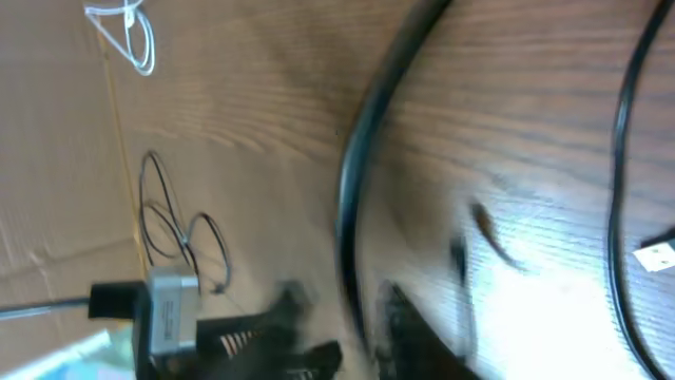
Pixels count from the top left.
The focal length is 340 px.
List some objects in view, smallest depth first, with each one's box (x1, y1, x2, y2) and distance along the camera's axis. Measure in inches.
1. black cable: [608, 0, 673, 379]; 7.4 in
2. black cable: [335, 0, 450, 350]; 9.4 in
3. black cable: [138, 151, 231, 293]; 25.1 in
4. cardboard box: [0, 0, 141, 373]; 27.4 in

